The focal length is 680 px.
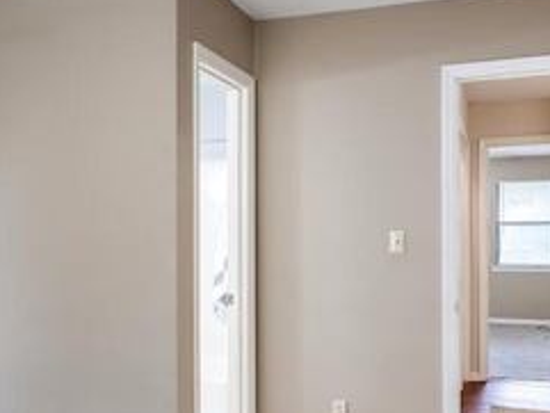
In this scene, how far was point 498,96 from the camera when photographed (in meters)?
5.69

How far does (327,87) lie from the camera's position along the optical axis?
3621 mm

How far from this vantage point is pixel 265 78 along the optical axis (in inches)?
147

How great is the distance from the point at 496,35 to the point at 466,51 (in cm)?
15

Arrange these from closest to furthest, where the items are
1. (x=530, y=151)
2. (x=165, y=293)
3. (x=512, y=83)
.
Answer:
(x=165, y=293) → (x=512, y=83) → (x=530, y=151)

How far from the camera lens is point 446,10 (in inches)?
137

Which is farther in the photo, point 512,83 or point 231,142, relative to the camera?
point 512,83

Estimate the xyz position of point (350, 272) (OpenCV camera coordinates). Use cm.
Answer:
(38, 35, 354)

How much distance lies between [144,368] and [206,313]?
160 centimetres

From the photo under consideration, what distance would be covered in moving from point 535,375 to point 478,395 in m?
1.07

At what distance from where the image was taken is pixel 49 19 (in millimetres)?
3094

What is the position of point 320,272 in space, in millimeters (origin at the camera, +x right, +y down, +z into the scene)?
(232, 355, 3587)

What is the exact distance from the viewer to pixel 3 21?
10.4 ft

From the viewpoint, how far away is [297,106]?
3673 mm

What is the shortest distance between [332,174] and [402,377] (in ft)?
3.61

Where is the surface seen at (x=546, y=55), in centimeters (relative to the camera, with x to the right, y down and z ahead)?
(127, -70, 333)

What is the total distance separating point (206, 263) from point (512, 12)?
241cm

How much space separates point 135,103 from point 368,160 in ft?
4.13

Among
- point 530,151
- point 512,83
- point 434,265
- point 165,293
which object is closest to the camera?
point 165,293

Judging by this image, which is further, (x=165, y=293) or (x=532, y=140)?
(x=532, y=140)

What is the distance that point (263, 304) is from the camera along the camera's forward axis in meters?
3.67

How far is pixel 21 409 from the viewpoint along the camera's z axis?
3059 millimetres
